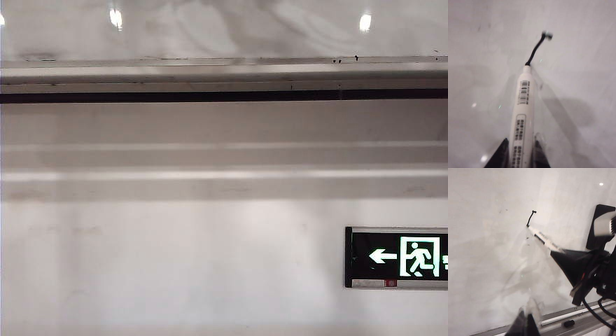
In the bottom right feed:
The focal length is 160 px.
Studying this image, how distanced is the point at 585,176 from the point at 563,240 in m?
0.156

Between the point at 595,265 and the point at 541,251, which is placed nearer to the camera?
the point at 595,265

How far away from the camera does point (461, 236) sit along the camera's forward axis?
0.273 m

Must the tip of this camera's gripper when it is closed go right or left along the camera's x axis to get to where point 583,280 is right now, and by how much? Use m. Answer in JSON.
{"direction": "right", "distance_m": 0.076}

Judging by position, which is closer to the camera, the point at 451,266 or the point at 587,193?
the point at 451,266

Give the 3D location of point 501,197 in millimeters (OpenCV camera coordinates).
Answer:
(-53, -96, 284)

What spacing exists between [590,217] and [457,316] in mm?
385

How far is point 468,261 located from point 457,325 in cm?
13.9

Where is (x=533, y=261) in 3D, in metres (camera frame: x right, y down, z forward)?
(0.002, 0.021, 0.367)

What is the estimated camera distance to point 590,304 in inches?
22.40

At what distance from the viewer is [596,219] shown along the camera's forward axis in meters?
0.208

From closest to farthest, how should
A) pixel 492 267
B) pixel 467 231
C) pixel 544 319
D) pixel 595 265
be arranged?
pixel 595 265 → pixel 467 231 → pixel 492 267 → pixel 544 319

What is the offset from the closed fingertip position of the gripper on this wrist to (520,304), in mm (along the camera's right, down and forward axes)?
(-23, 94, 302)

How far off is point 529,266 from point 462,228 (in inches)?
6.42

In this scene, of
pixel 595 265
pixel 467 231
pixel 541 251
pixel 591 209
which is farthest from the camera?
pixel 591 209

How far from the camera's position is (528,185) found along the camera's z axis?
30.2 cm

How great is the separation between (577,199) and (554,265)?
16.9 cm

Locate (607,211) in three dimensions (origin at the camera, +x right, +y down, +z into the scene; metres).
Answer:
(0.196, -0.106, 0.404)

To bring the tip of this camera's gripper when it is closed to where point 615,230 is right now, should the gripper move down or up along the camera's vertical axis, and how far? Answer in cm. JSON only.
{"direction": "up", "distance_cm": 6.6}

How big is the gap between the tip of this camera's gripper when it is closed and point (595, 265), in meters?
0.174

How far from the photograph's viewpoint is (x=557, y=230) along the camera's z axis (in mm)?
375

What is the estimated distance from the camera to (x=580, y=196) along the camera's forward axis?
0.375 m

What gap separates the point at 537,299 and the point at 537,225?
0.651 feet

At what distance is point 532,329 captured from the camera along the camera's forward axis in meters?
0.080

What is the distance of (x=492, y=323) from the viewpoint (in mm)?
372

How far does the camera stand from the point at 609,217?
0.198m
